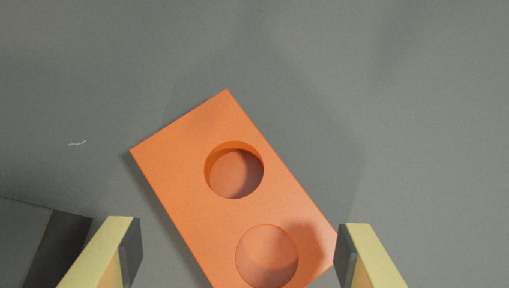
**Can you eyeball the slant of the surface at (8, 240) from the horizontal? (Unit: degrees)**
0°

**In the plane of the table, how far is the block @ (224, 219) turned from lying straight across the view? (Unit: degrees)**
55°

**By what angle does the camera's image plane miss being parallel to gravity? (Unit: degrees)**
72°

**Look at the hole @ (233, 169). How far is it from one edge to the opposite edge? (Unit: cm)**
2.7 centimetres

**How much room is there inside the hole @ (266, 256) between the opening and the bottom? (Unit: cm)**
0.4 centimetres

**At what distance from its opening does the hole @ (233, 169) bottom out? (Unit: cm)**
1.7 centimetres

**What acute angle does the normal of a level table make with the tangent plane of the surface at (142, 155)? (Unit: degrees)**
90°

